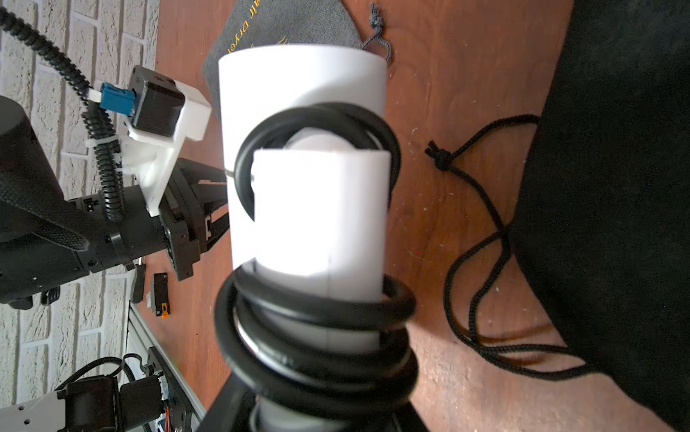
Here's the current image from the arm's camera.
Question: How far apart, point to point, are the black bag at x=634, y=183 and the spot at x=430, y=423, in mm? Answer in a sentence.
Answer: A string stretched from the black bag at x=634, y=183 to the spot at x=430, y=423 would measure 151 mm.

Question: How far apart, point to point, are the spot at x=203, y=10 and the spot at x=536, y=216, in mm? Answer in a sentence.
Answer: A string stretched from the spot at x=203, y=10 to the spot at x=536, y=216 would measure 500 mm.

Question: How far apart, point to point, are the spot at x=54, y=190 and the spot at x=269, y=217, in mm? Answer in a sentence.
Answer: A string stretched from the spot at x=54, y=190 to the spot at x=269, y=217 would measure 197 mm.

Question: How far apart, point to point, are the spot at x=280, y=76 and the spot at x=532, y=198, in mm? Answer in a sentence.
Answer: A string stretched from the spot at x=280, y=76 to the spot at x=532, y=198 would measure 120 mm.

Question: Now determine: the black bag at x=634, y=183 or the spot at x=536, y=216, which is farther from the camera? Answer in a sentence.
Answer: Of the pair the black bag at x=634, y=183 and the spot at x=536, y=216, the one farther out is the spot at x=536, y=216.

